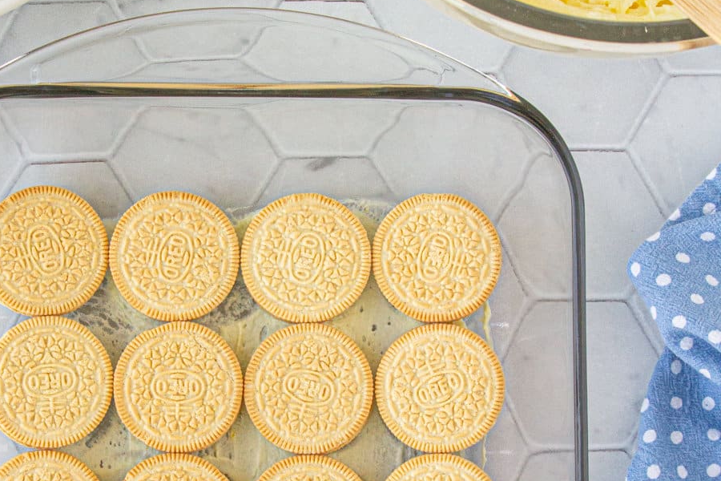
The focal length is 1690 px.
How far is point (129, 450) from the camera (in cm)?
59.1
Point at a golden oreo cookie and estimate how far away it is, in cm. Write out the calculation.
Location: (174, 256)
Edge pixels: (138, 200), (211, 309)
Apparent size = √((211 − 138)² + (309 − 200)²) = 131 px
Actual size ≈ 4.5 cm
Depth = focal length × actual size ÷ apparent size = 1690 × 4.5 ÷ 131 = 58.1 cm
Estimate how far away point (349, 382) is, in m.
0.584
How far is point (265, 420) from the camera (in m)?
0.584
